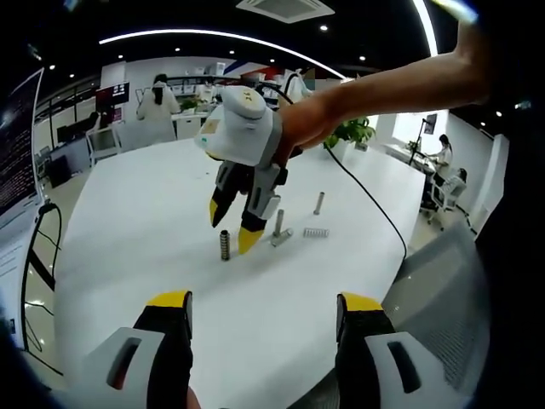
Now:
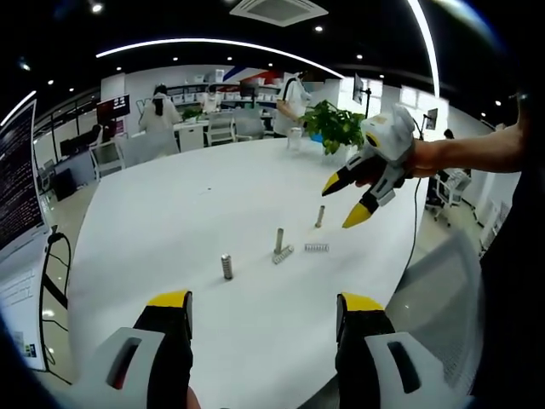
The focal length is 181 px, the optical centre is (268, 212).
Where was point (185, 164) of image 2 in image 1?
[183, 151]
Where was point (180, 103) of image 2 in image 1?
[179, 94]
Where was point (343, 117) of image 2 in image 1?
hidden
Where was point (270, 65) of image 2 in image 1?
[272, 61]
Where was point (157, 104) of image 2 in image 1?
[156, 93]
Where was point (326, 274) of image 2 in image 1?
[326, 259]
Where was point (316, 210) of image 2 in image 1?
[315, 197]
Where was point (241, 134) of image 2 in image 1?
hidden
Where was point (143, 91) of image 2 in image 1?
[143, 80]
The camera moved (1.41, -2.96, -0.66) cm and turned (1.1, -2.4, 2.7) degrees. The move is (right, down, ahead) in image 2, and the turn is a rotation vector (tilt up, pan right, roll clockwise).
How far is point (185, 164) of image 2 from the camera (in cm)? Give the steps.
Same point in image 1: (183, 151)
Lens distortion: too large to triangulate
Estimated depth: about 79.8 cm
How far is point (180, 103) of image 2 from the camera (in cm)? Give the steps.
Same point in image 1: (179, 94)
Lens distortion: too large to triangulate
Estimated depth: about 422.9 cm
